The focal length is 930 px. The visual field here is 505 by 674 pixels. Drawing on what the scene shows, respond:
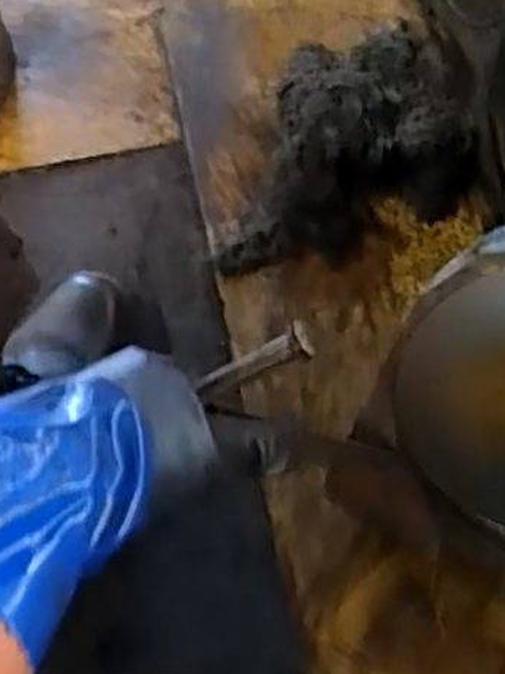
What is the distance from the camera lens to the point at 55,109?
88.2 cm

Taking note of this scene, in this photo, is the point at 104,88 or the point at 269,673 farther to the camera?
the point at 104,88

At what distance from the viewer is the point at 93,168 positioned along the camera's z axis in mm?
852

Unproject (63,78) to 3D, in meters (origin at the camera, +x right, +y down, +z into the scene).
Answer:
(-0.186, -0.255, 0.902)

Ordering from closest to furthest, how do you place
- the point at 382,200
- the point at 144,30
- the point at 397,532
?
the point at 397,532 < the point at 382,200 < the point at 144,30

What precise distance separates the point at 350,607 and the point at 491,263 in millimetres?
283

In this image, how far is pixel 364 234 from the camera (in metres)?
0.816

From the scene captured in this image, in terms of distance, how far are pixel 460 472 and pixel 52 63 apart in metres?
0.580

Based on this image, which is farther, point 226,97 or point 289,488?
point 226,97

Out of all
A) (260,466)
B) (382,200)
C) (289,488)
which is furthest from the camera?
(382,200)

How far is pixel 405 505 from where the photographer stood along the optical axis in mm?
633

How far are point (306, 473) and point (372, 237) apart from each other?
21.8 centimetres

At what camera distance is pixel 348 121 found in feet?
2.624

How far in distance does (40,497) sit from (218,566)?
1.152 ft

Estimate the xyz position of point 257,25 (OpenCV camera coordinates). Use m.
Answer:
(0.005, -0.315, 0.919)

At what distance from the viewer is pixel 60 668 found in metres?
0.660

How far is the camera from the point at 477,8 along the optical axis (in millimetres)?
905

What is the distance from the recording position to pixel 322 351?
77.1 centimetres

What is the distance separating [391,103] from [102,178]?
273 millimetres

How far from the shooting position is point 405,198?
823mm

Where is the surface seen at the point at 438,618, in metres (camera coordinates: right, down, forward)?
(0.135, 0.204, 0.699)

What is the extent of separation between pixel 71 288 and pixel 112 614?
245 mm

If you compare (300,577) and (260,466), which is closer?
(260,466)
